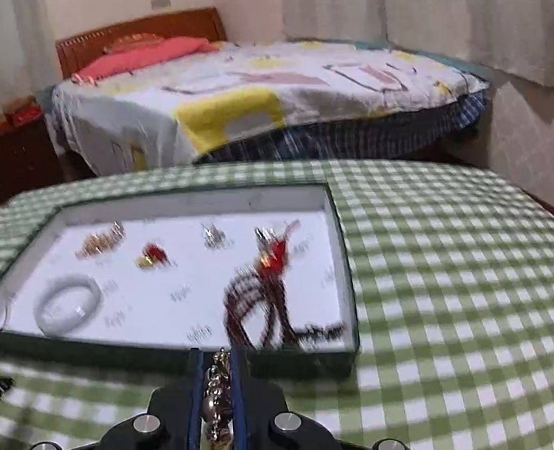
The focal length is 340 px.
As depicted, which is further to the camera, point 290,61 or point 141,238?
point 290,61

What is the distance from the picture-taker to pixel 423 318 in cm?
23.5

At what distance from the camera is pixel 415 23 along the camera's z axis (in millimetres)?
1335

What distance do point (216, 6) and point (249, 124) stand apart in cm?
259.0

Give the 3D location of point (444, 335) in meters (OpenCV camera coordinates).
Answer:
(0.130, 0.076, 0.221)

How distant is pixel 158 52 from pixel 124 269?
2038 mm

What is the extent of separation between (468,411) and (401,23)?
1.781m

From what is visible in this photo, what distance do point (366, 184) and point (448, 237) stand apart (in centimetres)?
15.2

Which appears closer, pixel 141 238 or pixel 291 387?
pixel 291 387

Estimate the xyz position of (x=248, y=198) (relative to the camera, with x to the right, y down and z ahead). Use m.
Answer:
(-0.031, -0.028, 0.360)

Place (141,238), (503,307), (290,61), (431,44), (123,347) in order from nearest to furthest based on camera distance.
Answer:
(123,347) < (503,307) < (141,238) < (290,61) < (431,44)

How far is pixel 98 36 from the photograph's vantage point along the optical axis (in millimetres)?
1940

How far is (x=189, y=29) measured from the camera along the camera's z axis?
2391 mm

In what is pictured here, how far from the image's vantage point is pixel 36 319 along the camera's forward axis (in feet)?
0.777

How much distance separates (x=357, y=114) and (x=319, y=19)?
1.356 metres

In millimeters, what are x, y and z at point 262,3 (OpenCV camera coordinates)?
(-22, -1669, 2122)

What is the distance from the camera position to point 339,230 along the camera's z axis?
0.276m

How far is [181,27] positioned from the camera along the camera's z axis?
92.19 inches

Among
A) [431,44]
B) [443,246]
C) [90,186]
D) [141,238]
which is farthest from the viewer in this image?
[431,44]

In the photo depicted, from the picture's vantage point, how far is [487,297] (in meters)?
0.249

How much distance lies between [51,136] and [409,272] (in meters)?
2.457

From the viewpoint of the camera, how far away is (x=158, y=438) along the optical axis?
6.5cm
